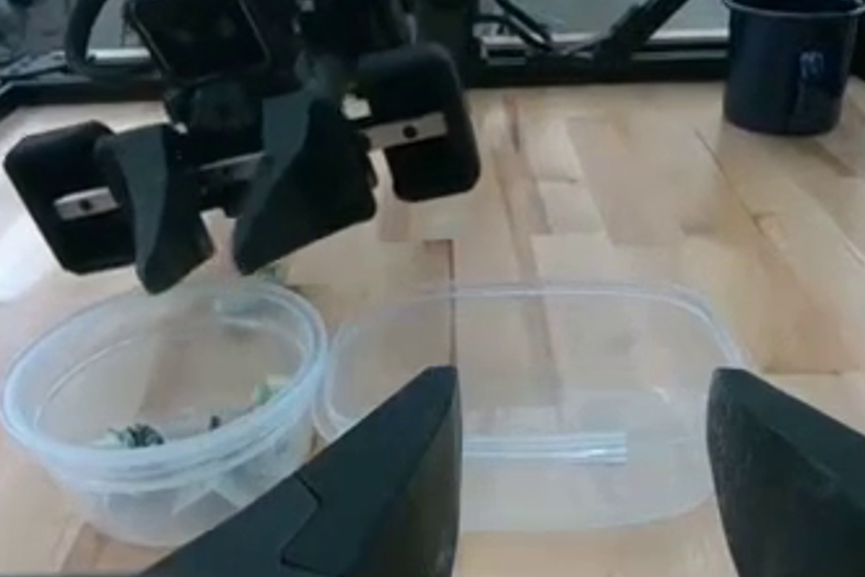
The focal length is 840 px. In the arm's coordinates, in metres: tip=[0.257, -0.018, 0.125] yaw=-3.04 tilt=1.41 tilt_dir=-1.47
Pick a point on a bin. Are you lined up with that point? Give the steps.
Bin: pixel (162, 401)
Where the gripper would land, going straight down: below the picture
Offset right in the picture ≈ -0.177 m
Offset up in the picture ≈ 0.226 m
Picture right, in the arm's axes = (cos(yaw), sin(yaw)) = (cos(-3.04), sin(-3.04)) = (-0.995, -0.101)
Picture up, in the arm's axes = (-sin(yaw), cos(yaw)) = (0.101, -0.995)
Move = offset right * picture right + offset up * picture up = -0.177 * (-0.995, -0.101) + 0.226 * (0.101, -0.995) = (0.199, -0.207) m
New position = tip + move = (0.257, -0.018) + (0.199, -0.207) = (0.456, -0.225) m
Length of the move = sqrt(0.199^2 + (-0.207)^2) = 0.287 m
Lined up (within 0.02 m)? 0.287 >= 0.02, so no
